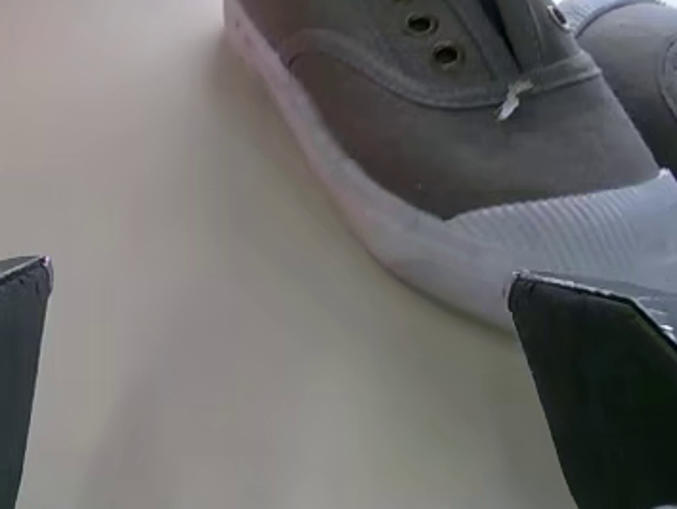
shoes (x, y)	<448, 115>
depth to pixel <599, 286>	8.8 cm
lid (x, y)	Not in frame
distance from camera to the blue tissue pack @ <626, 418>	Not found
